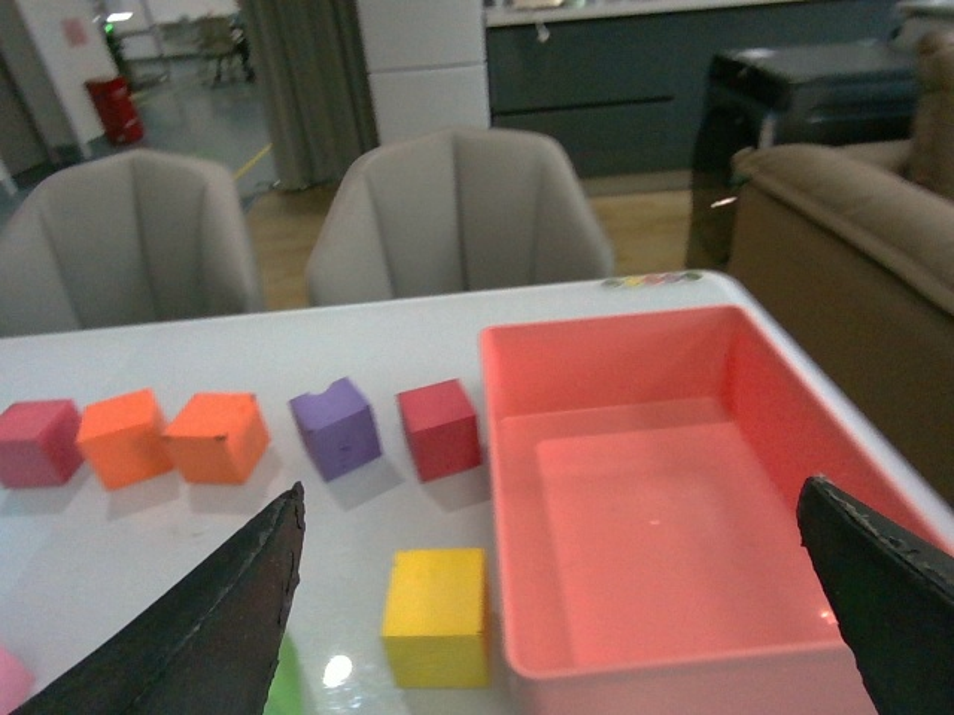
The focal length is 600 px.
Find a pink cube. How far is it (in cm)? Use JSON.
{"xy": [438, 417], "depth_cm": 50.2}
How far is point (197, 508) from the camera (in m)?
0.513
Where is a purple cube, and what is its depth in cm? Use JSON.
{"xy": [336, 420], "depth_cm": 51.6}
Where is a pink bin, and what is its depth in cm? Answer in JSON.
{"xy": [658, 438], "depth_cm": 53.5}
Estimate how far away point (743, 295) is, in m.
0.766
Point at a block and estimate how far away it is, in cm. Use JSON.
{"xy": [436, 632], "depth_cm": 34.4}
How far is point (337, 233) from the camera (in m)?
0.878
